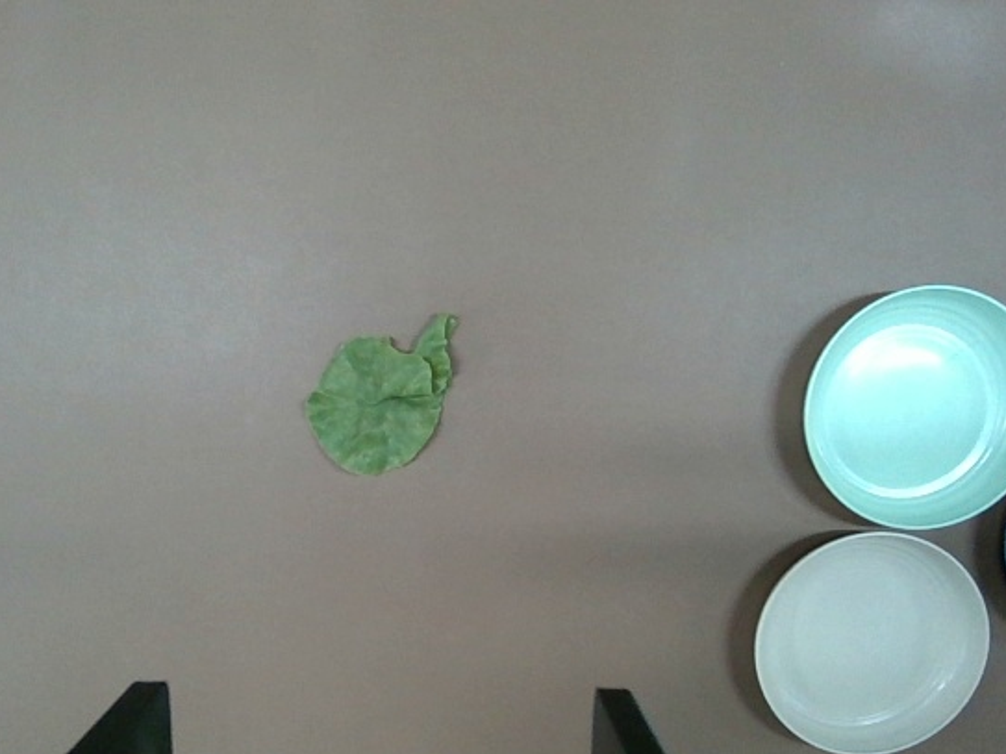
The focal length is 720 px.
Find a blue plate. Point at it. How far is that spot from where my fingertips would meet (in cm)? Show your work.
Where the fingertips would meet: pixel (383, 724), depth: about 16.4 cm
Blue plate: pixel (910, 397), depth: about 59.2 cm
Ahead = object depth - fingertip depth = 59.2 - 16.4 = 42.8 cm
Right of the fingertips: about 41.2 cm
Down from the fingertips: about -10.8 cm
Straight-line distance = sqrt(ahead^2 + right^2 + down^2) = sqrt(42.8^2 + 41.2^2 + (-10.8)^2) = 60.4 cm
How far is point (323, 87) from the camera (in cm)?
57.0
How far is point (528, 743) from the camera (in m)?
0.639
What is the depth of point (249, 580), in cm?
62.1
